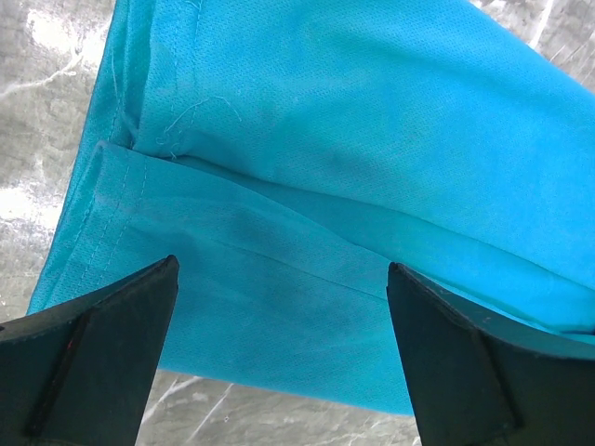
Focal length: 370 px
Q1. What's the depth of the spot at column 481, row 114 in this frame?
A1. The camera is 20.0 cm from the spot at column 481, row 114.

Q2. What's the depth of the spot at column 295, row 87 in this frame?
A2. The camera is 16.5 cm from the spot at column 295, row 87.

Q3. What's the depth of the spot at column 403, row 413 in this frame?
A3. The camera is 23.0 cm from the spot at column 403, row 413.

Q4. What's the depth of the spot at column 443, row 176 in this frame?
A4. The camera is 20.2 cm from the spot at column 443, row 176.

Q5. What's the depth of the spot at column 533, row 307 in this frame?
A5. The camera is 25.6 cm from the spot at column 533, row 307.

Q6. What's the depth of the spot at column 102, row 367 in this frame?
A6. The camera is 9.3 cm from the spot at column 102, row 367.

